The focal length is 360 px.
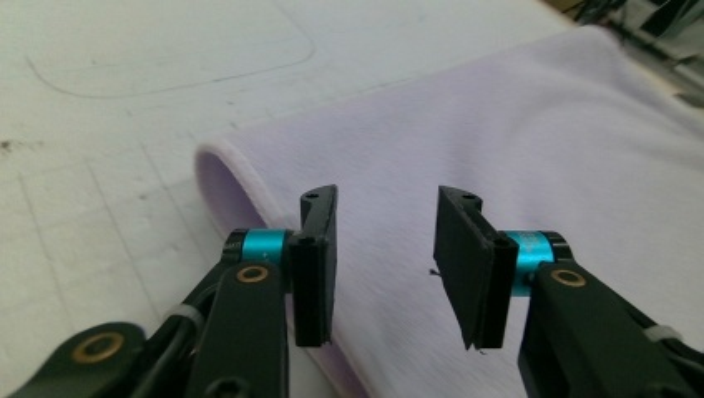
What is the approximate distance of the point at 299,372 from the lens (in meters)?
0.103

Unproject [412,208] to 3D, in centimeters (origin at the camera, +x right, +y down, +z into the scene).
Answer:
(2.5, 0.4, 15.1)

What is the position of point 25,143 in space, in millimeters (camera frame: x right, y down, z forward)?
(-121, -21, 133)

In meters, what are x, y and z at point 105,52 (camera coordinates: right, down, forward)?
(-0.121, -0.072, 0.174)

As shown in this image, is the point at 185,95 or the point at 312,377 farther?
the point at 185,95

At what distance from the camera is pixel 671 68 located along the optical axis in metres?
2.436

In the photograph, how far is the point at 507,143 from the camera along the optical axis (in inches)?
8.12

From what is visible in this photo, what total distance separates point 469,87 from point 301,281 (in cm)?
19.1

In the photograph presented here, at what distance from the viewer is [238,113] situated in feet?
0.566

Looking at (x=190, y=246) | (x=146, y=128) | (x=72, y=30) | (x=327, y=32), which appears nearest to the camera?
(x=190, y=246)

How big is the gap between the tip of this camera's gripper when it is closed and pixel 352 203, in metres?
0.025

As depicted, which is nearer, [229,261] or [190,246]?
[229,261]

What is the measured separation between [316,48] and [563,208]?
172 millimetres

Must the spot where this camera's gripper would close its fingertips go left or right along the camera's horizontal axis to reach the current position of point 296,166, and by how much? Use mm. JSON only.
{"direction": "left", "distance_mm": 29}

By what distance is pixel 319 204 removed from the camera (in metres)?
0.088

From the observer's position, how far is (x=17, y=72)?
15.3cm

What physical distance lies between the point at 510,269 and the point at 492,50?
0.282m

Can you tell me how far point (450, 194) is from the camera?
0.092 metres

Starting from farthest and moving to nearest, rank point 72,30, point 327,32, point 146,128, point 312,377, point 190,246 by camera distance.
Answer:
point 327,32, point 72,30, point 146,128, point 190,246, point 312,377

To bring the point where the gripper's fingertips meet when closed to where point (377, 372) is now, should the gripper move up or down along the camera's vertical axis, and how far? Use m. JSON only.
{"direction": "down", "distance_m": 0.037}

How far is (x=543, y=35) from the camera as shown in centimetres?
36.0

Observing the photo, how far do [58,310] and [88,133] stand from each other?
7.4 centimetres

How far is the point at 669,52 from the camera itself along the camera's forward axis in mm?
2487

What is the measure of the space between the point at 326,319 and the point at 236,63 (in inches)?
6.55

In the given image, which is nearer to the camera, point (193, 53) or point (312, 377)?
point (312, 377)

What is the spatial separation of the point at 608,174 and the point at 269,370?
24.9 centimetres

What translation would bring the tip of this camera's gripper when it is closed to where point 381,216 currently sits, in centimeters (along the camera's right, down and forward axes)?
(0.1, -0.1, 2.5)
